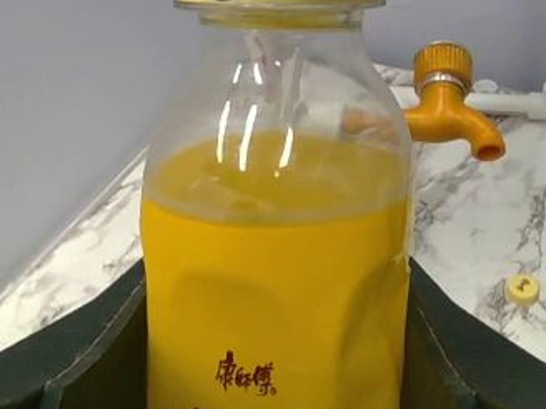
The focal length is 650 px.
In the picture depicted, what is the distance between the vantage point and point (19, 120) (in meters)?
0.749

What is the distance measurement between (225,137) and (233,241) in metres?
0.015

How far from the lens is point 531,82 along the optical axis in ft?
2.845

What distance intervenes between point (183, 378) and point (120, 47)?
80.6 centimetres

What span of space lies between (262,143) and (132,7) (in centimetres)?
81.4

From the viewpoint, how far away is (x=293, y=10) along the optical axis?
0.088 meters

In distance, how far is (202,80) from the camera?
98 millimetres

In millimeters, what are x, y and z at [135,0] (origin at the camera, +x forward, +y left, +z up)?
(848, 178, 265)

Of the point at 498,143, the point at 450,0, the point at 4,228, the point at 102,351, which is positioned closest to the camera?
the point at 102,351

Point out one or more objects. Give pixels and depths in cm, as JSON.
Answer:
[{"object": "yellow bottle", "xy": [273, 325], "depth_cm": 9.1}]

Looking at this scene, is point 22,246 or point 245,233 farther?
point 22,246

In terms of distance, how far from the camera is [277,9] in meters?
0.088

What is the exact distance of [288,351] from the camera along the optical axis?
0.091 meters

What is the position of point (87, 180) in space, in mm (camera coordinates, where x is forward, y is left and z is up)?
(861, 240, 32)

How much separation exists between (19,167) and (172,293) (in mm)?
727

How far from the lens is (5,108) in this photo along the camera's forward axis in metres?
0.731

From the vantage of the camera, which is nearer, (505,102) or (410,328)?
(410,328)

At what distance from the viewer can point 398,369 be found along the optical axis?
101 millimetres
